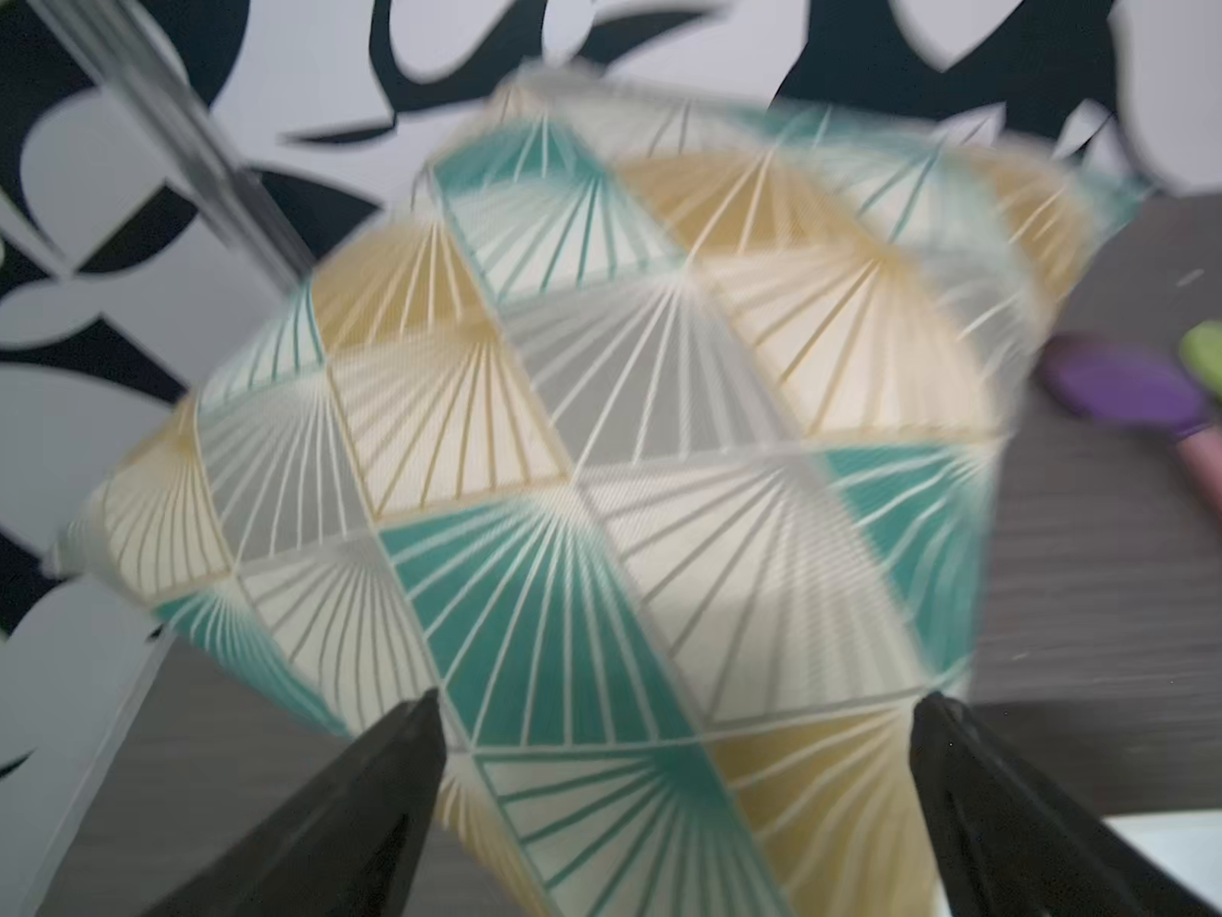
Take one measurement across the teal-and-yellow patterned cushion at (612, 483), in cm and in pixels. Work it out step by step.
Actual size ≈ 29.5 cm
Endpoints: (217, 370), (978, 589)
Apparent size = sqrt((978 - 217)^2 + (589 - 370)^2) = 792 px
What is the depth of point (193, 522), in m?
0.183
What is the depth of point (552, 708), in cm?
13.1
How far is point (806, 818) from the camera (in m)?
0.125
